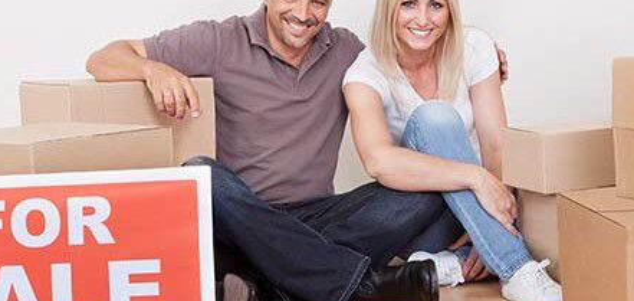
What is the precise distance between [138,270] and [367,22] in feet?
5.44

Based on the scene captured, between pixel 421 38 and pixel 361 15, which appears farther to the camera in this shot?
pixel 361 15

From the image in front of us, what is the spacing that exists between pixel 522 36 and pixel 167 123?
1.20m

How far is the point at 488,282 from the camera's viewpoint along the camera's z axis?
2.65 m

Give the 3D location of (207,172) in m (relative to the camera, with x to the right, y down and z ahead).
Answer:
(-0.14, 0.03, 1.80)

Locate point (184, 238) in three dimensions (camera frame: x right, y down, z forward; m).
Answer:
(-0.18, 0.12, 1.81)

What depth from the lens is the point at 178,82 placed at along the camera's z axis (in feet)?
8.05

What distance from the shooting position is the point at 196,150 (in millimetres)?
2546

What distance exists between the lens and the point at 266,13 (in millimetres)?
2647

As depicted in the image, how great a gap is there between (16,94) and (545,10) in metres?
1.36

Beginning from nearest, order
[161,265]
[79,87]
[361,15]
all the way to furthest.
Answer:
[161,265]
[79,87]
[361,15]

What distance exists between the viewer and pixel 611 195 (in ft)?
6.83

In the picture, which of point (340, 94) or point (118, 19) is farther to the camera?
point (118, 19)

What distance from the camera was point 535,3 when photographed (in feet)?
11.1

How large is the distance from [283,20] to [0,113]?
121cm

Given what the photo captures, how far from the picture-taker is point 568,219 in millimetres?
2130

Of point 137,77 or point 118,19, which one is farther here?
point 118,19

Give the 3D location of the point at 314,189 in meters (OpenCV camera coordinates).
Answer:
(-0.01, 0.08, 2.67)

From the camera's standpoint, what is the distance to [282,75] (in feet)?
8.69

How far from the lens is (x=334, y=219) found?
101 inches

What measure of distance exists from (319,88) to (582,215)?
76 centimetres

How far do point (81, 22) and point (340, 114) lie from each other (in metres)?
1.02

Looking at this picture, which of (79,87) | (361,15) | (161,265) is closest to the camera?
(161,265)
